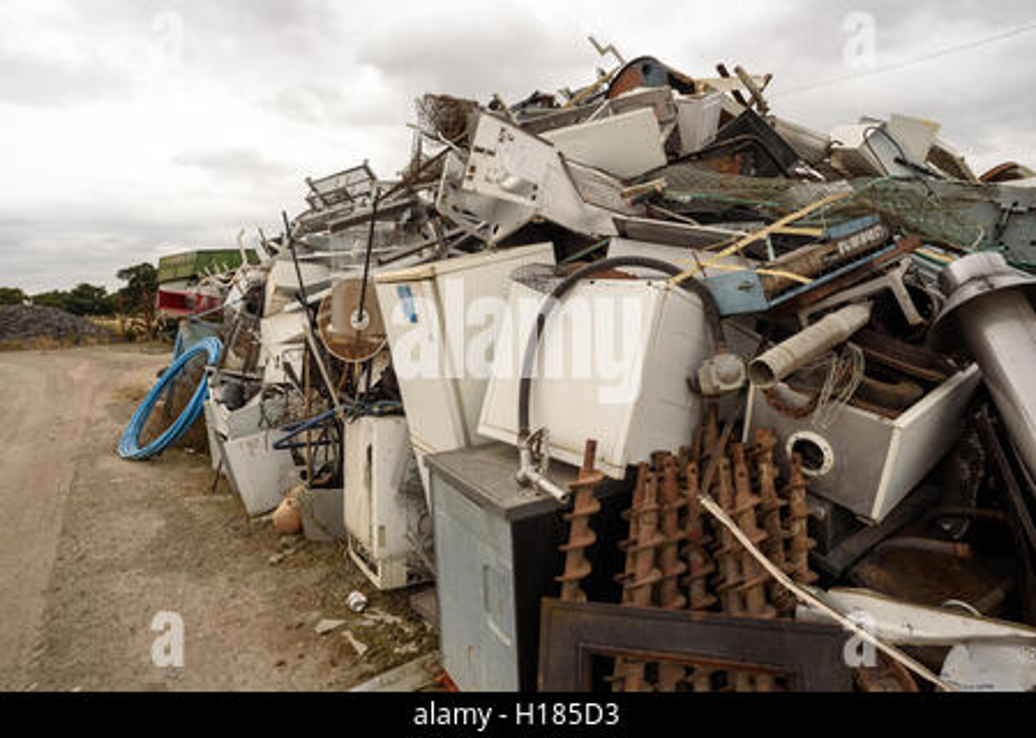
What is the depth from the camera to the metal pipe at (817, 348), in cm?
161.8
